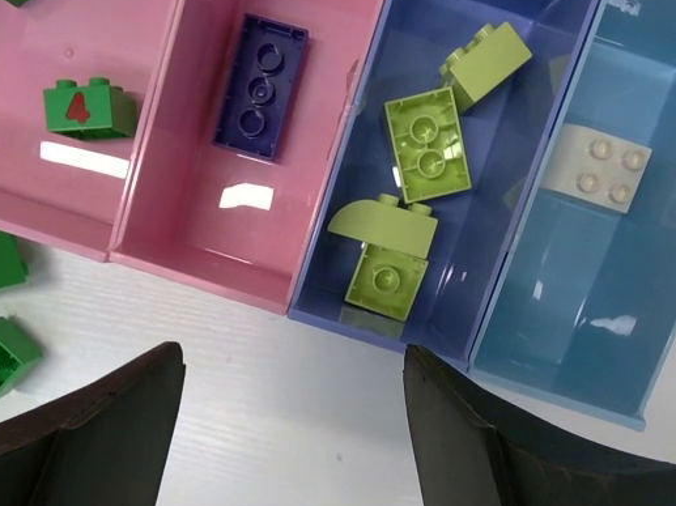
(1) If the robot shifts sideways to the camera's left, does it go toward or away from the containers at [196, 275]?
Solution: Toward.
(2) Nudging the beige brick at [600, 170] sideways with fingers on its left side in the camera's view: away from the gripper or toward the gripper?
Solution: Away from the gripper.
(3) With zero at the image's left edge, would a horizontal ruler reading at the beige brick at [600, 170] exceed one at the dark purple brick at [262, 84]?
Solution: Yes.
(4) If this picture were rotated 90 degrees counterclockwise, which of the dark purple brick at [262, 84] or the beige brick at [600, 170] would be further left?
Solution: The dark purple brick.
